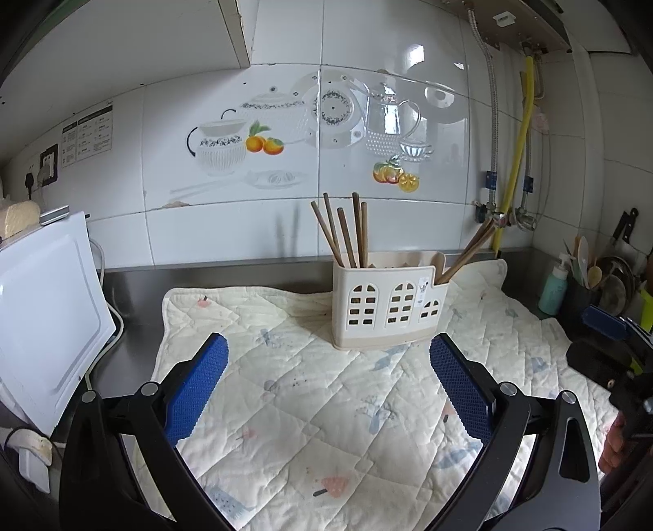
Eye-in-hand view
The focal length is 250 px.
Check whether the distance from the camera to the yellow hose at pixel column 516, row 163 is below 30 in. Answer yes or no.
yes

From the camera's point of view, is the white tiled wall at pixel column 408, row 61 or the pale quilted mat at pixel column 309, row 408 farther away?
white tiled wall

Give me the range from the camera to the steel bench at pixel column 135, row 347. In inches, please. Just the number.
13.9

